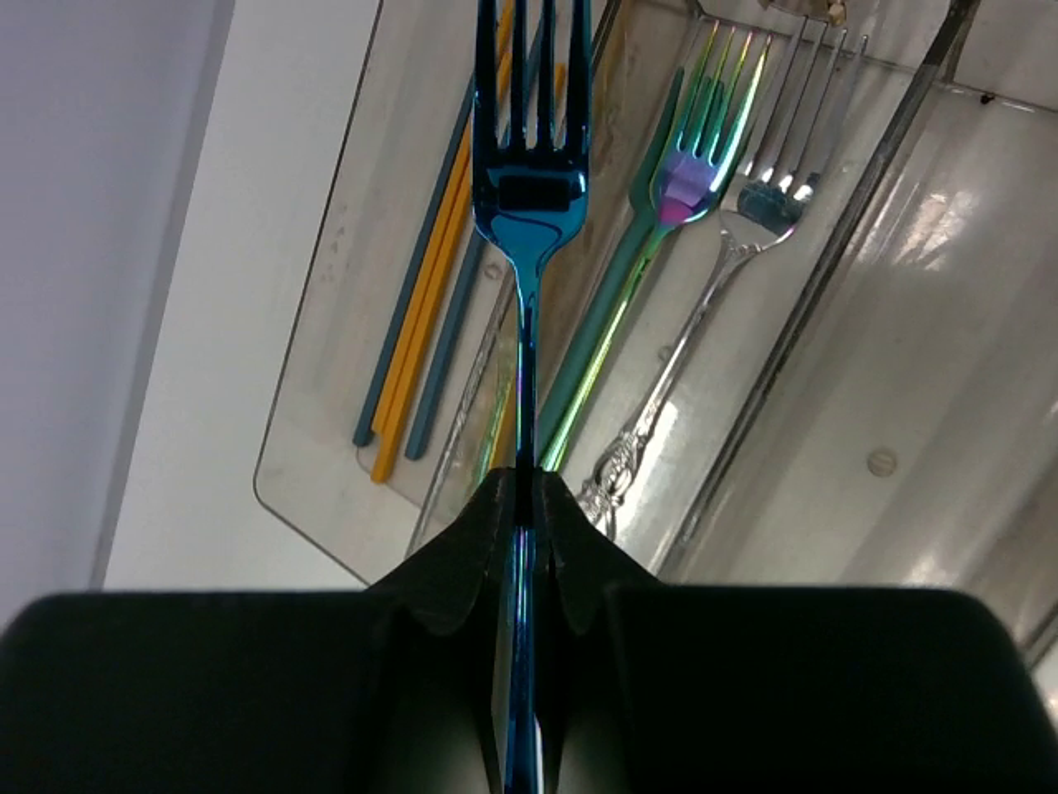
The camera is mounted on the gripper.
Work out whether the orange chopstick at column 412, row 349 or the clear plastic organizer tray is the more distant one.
The orange chopstick.
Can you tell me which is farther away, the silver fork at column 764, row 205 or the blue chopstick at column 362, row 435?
The blue chopstick.
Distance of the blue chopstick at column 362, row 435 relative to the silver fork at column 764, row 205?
0.194 metres.
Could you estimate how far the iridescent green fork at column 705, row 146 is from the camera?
0.220 metres.
